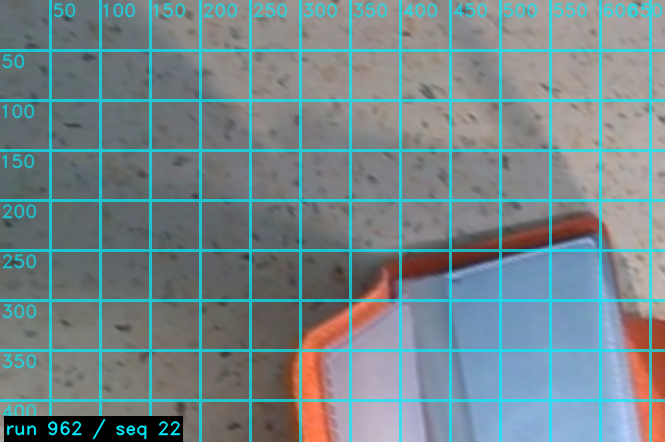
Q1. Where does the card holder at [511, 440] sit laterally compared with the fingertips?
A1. right 4.7 cm

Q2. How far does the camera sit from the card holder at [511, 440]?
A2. approx. 19.1 cm

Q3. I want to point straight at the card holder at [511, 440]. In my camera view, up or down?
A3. down

